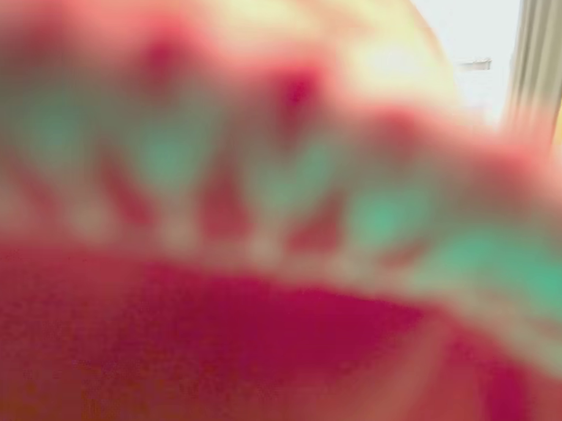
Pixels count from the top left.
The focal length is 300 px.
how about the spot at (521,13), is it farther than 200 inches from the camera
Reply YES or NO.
NO
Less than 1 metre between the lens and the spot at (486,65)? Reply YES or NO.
NO
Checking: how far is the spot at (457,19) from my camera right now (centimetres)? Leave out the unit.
307.1
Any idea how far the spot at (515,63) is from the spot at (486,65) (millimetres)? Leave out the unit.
260
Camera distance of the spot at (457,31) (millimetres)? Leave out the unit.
3109
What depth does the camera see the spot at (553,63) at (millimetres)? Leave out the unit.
2706
